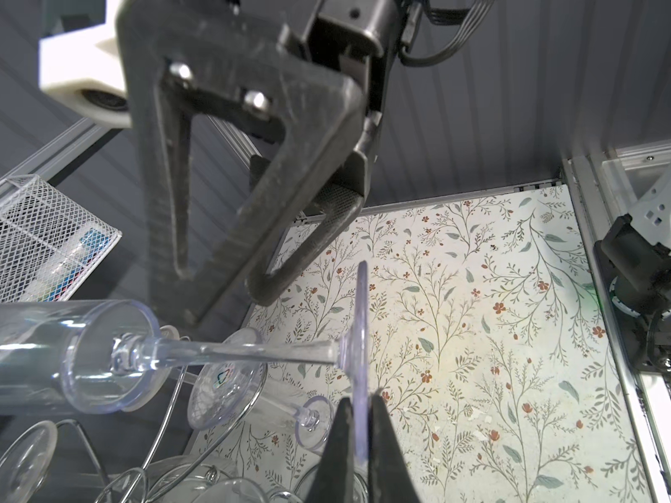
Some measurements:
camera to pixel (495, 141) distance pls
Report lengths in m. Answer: 0.571 m from the camera.
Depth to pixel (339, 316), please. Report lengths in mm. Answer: The depth is 603 mm.
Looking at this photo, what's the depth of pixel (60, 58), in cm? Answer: Roughly 11.0 cm from the viewpoint.
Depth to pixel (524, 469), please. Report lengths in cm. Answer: That's 33.2 cm.
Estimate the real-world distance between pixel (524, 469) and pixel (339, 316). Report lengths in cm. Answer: Best guess: 37.4 cm.
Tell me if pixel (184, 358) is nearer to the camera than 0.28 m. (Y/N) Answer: Y.
